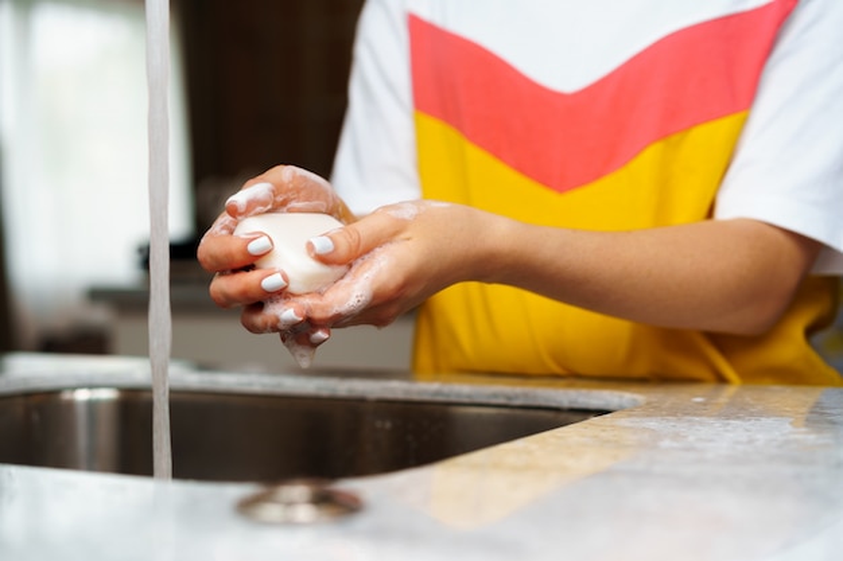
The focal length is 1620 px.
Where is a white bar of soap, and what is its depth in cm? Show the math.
Location: (294, 248)
Opposite edges: (259, 214), (333, 281)
Apparent size = sqrt((333 - 259)^2 + (281 - 214)^2) = 100 px
Physical size ≈ 6.5 cm
Distance from the camera = focal length * physical size / apparent size = 1620 * 6.5 / 100 = 105.3 cm
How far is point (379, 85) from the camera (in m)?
1.510
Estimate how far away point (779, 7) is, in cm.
130.0
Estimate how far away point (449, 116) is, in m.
1.475
